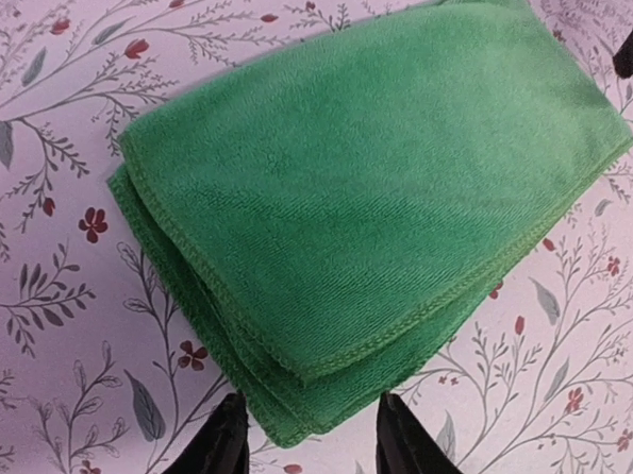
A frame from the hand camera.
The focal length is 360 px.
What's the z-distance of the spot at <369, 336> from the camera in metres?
The spot at <369, 336> sits about 0.141 metres away.

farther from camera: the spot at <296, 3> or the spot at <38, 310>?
Looks like the spot at <296, 3>.

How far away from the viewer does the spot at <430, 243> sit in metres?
That's 0.151 metres.

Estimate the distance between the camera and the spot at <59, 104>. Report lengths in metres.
I'd estimate 0.163 metres.

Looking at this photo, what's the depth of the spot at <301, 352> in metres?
Close to 0.133 metres.

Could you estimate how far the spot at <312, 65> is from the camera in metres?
The spot at <312, 65> sits about 0.151 metres away.

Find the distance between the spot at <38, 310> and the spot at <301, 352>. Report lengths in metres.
0.133 metres or so.

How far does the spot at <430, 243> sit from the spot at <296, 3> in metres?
Around 0.162 metres, point to point.

